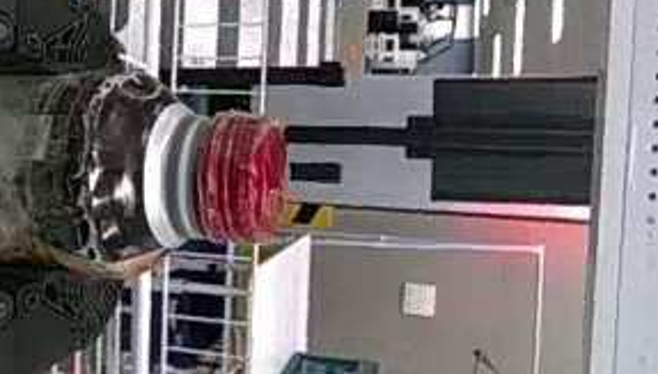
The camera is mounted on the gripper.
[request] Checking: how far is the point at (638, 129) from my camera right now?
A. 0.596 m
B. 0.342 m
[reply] B
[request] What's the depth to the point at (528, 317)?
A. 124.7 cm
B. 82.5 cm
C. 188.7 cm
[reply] C
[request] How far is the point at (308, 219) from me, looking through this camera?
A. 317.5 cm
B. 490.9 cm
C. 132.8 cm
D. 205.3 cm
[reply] D
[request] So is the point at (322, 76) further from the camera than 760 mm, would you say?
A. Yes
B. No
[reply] A
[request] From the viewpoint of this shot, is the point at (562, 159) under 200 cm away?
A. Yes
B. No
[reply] A
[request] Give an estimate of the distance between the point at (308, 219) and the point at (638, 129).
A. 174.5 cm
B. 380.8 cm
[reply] A
